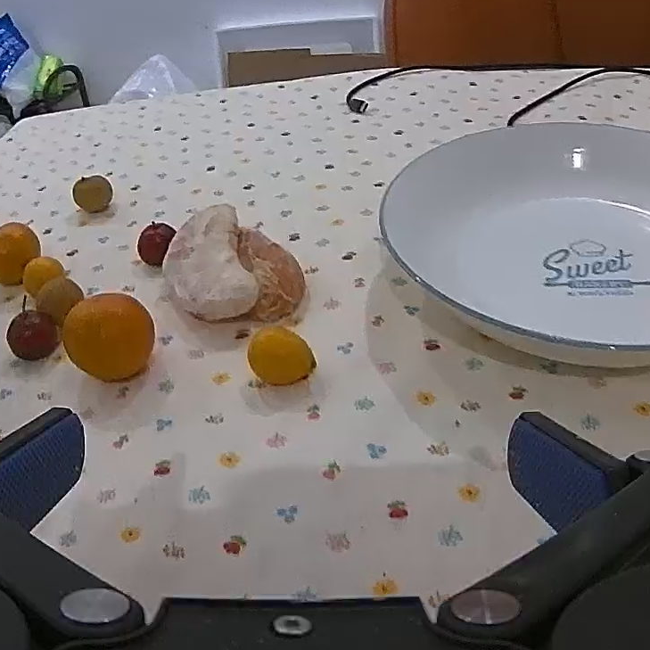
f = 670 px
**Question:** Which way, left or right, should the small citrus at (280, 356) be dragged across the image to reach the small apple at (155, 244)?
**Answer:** left

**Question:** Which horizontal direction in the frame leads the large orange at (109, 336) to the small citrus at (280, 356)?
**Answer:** right

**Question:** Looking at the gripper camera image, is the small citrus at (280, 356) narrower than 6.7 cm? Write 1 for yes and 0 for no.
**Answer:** 1

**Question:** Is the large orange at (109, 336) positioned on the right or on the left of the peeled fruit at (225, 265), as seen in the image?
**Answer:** left

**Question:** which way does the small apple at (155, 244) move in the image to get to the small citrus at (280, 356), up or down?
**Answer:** down

